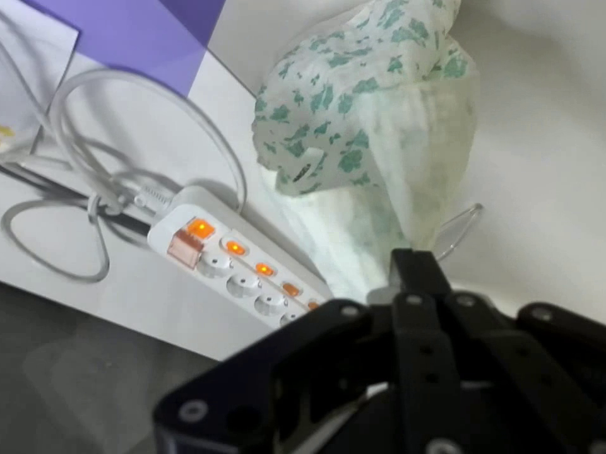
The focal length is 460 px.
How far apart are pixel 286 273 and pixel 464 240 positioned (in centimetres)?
21.5

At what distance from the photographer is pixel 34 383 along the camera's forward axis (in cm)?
55.0

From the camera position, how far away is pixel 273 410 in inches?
3.49

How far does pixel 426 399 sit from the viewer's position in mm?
81

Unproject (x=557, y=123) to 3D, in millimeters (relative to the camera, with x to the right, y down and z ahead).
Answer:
(257, -105, 453)

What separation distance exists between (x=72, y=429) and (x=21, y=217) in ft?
0.801

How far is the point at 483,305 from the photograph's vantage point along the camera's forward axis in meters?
0.125

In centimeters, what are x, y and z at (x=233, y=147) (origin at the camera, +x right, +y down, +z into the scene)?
(-6.9, -8.0, 47.1)

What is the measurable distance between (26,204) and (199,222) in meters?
0.188

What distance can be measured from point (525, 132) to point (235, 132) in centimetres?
29.3

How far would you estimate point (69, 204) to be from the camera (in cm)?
50.4

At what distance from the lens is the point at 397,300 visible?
128mm

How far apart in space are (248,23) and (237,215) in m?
0.190

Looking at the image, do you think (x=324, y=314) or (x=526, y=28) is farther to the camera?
(x=526, y=28)

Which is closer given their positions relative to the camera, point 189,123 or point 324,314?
point 324,314

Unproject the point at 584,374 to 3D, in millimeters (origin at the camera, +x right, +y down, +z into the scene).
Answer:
(67, 35, 107)

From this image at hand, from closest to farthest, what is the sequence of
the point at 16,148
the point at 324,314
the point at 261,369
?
1. the point at 261,369
2. the point at 324,314
3. the point at 16,148

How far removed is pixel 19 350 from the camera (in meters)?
0.563

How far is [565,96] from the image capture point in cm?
43.7

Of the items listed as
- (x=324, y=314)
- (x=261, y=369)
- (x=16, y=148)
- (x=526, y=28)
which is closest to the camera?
(x=261, y=369)

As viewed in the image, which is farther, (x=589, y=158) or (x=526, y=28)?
(x=589, y=158)

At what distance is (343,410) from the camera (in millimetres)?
118

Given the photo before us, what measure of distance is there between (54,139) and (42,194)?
0.265 ft
